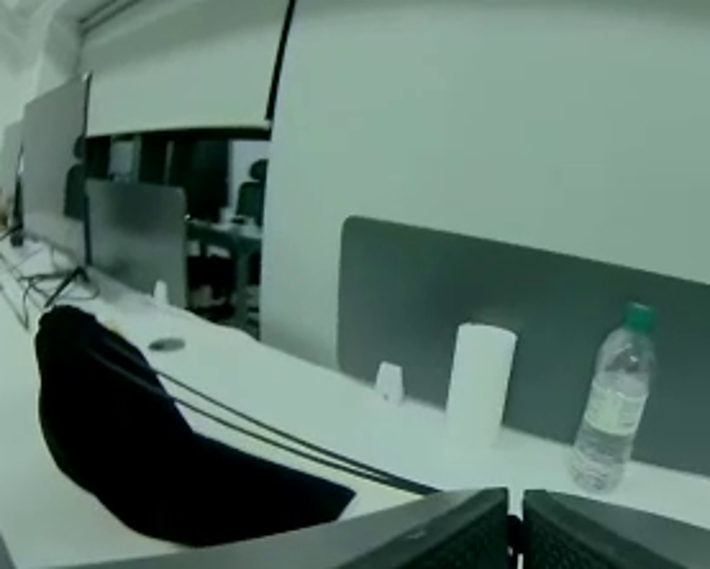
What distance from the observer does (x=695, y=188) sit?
1.478 ft

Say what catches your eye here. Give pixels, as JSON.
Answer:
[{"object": "bag", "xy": [129, 429]}]

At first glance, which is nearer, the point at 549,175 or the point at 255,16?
the point at 549,175

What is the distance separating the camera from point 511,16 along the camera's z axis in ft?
2.001

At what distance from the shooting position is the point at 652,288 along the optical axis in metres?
0.324

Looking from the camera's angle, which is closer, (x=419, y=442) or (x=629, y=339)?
(x=629, y=339)

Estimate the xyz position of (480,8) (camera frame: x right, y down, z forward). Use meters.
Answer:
(0.195, -0.536, 0.645)

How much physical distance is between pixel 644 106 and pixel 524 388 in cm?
50.8

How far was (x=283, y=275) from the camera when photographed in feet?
3.440

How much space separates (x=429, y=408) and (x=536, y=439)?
0.156 meters

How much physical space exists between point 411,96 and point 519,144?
0.252 meters

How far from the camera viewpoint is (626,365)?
0.995 feet

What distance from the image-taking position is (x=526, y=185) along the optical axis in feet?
2.083

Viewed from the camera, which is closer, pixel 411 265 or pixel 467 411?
pixel 467 411

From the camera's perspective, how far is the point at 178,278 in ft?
2.772

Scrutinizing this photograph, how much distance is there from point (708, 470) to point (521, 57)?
73.5 cm

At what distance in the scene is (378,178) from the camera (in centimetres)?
82.9

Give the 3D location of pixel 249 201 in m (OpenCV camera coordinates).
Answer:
(-0.738, -0.566, 2.855)
